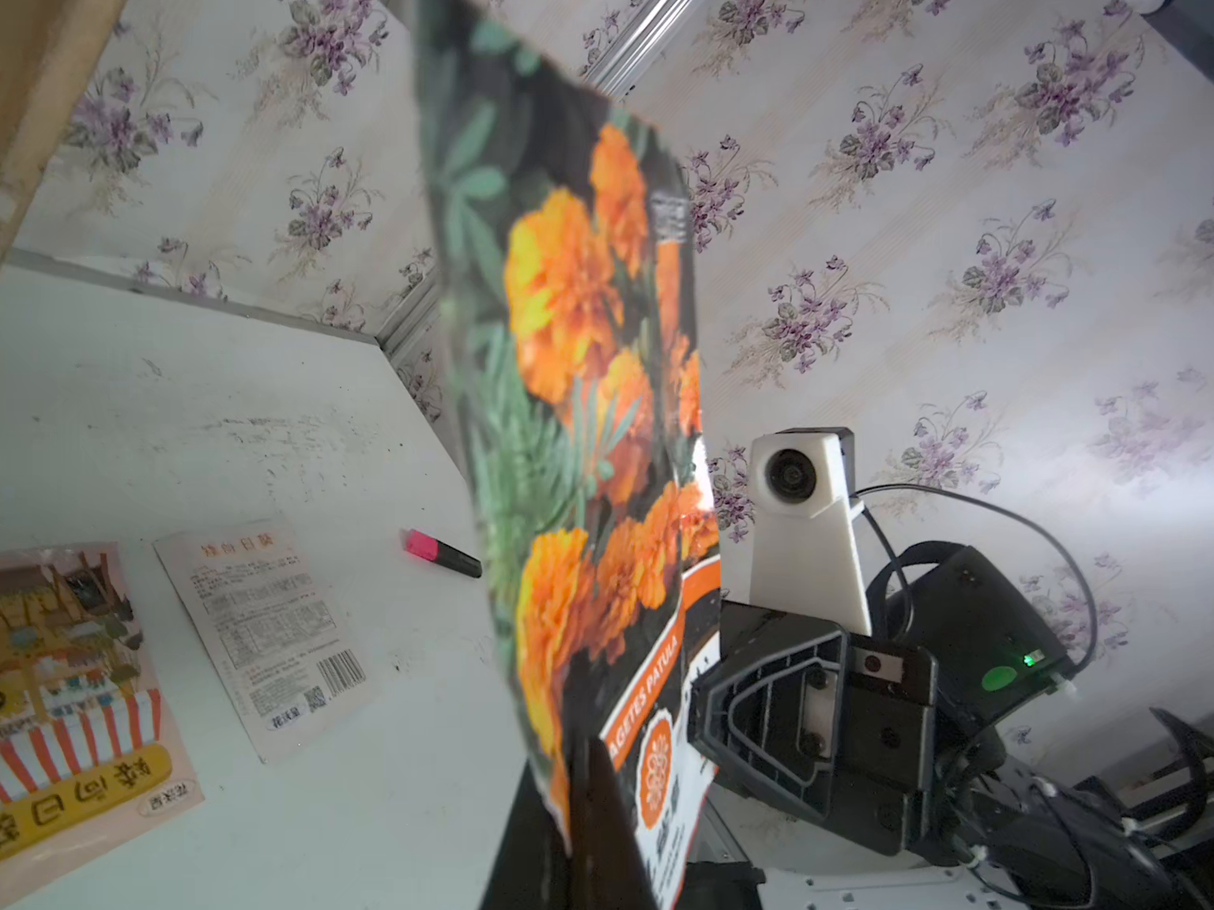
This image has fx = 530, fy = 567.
Turn the picture a full 360 degrees. Is the orange-striped packet @ (18,692) now to the left or right of the white printed packet @ (272,635)?
(A) left
(B) right
=> A
After a quarter turn to the right, which edge would the white printed packet @ (272,635) be closer to, the top or bottom?
(A) top
(B) bottom
=> A
